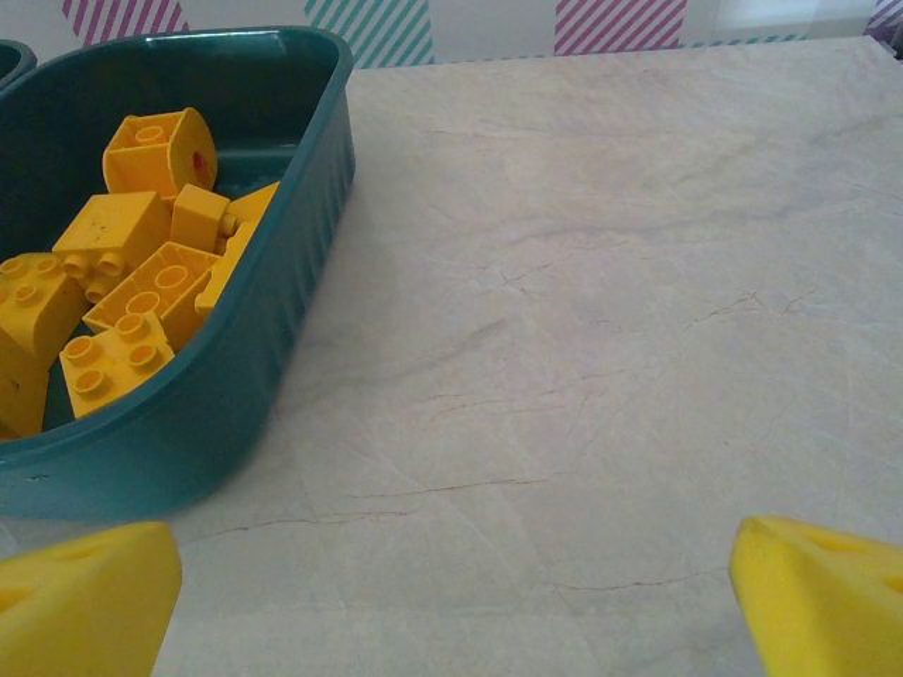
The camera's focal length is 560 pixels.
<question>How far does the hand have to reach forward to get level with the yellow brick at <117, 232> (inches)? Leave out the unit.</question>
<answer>6.1</answer>
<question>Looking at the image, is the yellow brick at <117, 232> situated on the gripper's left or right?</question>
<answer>left</answer>
